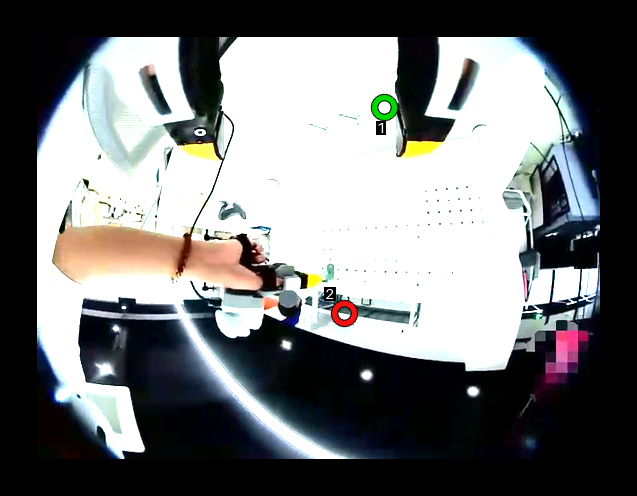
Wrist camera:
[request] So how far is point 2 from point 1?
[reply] 265.6 cm
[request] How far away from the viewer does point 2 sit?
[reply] 257.1 cm
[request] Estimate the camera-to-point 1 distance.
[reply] 26.7 cm
